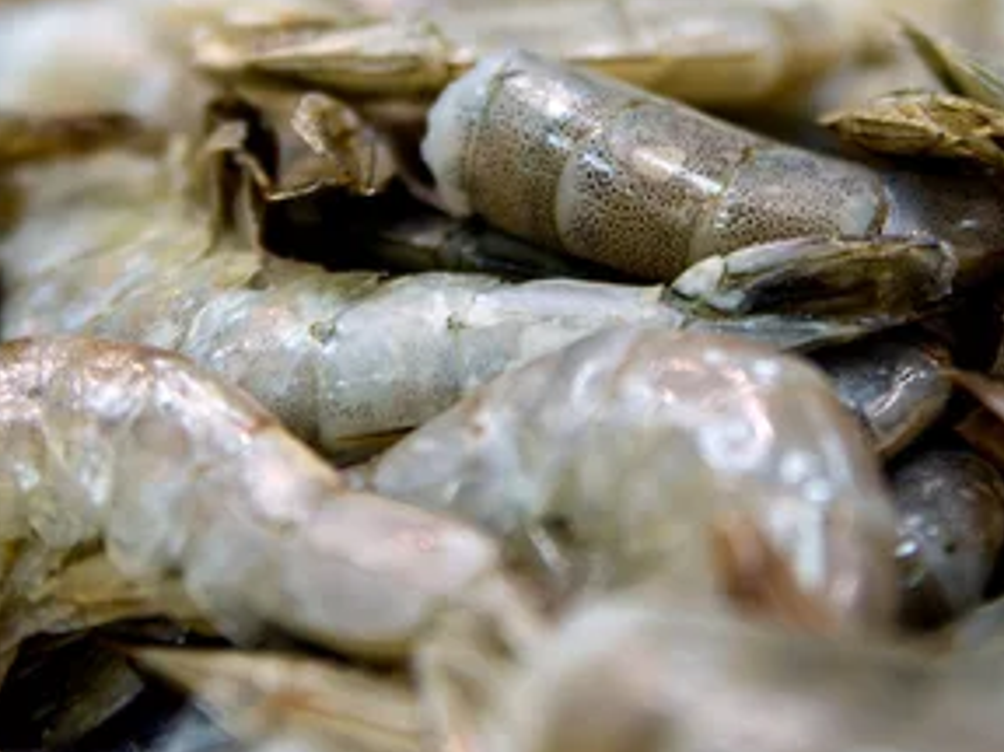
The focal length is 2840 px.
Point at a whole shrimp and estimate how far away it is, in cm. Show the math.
Pixel: (316, 309)
Opposite edges: (8, 274), (862, 330)
Apparent size = √((862 − 8)² + (330 − 274)²) = 856 px
True size ≈ 8.5 cm
Depth = focal length × true size ÷ apparent size = 2840 × 8.5 ÷ 856 = 28.2 cm
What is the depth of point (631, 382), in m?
0.254
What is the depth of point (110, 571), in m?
0.265
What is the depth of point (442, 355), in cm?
27.8
